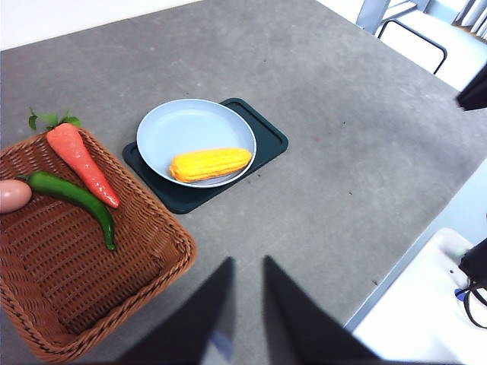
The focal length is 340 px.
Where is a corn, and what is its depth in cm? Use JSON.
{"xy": [211, 163], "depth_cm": 54.3}
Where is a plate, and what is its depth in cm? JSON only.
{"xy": [182, 121], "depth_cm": 64.1}
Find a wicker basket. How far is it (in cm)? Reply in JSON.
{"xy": [61, 281], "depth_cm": 42.5}
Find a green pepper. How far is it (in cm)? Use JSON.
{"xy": [75, 199], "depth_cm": 46.8}
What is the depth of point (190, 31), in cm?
83.6
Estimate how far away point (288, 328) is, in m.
0.076
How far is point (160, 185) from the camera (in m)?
0.546
